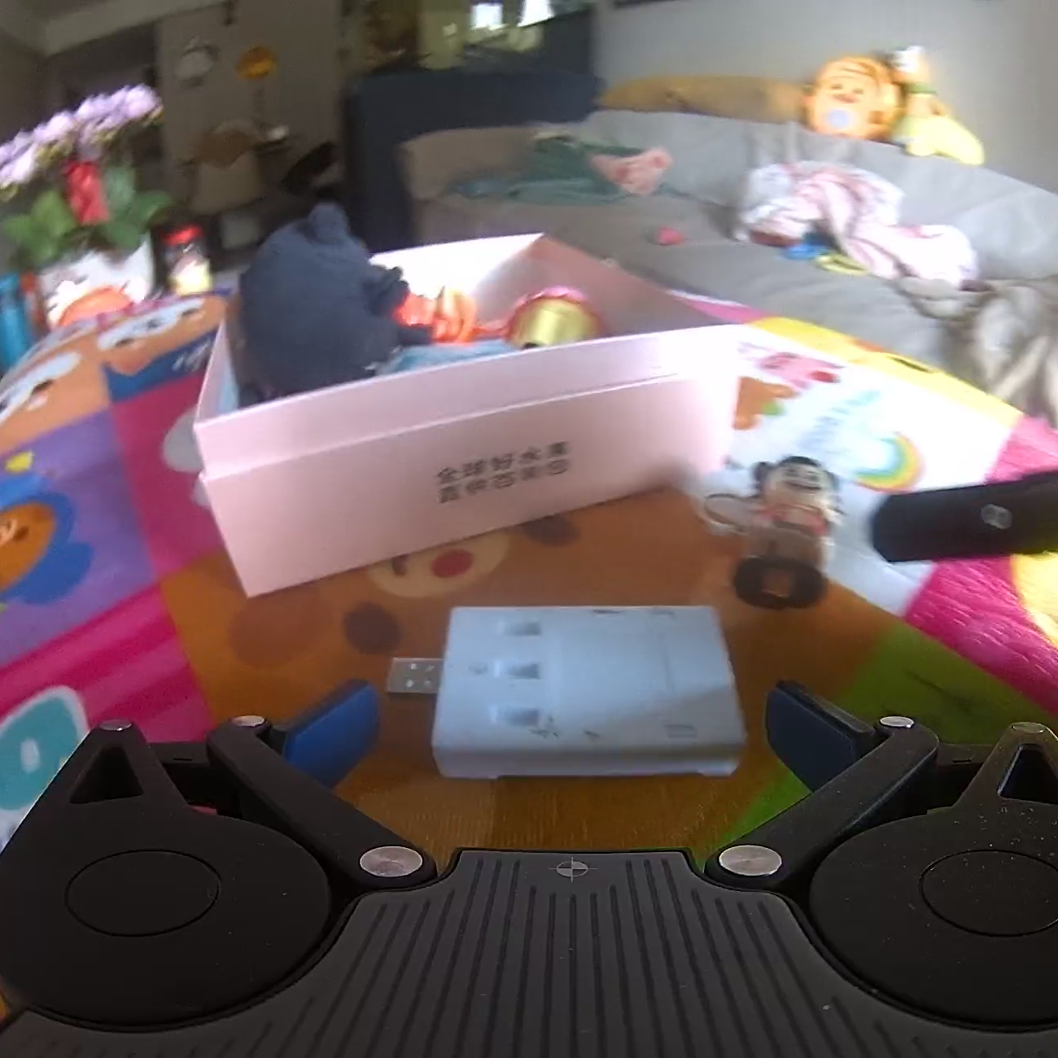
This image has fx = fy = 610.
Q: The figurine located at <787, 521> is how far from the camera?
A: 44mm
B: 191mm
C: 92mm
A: B
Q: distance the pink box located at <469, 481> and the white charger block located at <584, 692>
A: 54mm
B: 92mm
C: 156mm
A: B
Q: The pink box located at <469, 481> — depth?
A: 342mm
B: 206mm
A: B
